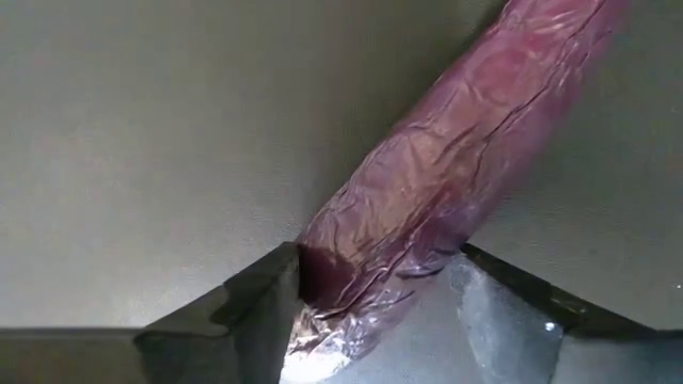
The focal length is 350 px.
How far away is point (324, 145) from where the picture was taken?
0.363 feet

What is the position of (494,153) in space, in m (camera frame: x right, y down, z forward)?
(0.039, -0.011, 0.089)

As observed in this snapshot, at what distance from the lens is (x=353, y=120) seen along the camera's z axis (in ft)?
0.35

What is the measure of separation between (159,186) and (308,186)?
5.2 cm

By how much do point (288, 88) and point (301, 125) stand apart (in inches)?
0.47

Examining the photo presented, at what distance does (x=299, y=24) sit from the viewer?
99mm

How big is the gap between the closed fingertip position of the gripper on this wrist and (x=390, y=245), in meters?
0.02

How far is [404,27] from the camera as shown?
98 mm

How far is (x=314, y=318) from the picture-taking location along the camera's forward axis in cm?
10.2

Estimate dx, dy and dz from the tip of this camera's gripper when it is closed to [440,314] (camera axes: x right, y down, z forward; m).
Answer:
(0.024, 0.023, 0.012)

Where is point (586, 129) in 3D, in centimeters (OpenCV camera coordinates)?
(7.2, -2.0, 10.2)

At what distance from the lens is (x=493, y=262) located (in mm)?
87

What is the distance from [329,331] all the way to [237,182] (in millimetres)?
56

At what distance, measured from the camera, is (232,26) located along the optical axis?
0.322ft

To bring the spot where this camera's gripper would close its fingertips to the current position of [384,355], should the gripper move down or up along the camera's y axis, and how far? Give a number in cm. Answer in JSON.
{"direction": "down", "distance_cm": 4.2}

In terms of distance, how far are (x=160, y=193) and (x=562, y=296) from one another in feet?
0.40

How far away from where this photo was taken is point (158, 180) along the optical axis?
0.12 m

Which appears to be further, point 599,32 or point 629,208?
point 629,208

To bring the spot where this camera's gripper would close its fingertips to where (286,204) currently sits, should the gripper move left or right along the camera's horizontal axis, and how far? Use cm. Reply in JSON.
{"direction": "left", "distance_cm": 3.0}

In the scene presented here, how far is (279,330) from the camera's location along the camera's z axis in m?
0.08

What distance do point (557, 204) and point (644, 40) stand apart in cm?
5.0

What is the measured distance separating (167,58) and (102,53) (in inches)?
0.85

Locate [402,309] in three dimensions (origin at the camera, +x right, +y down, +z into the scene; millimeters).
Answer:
(18, 34, 104)

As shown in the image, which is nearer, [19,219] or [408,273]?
[408,273]

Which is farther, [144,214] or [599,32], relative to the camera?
[144,214]
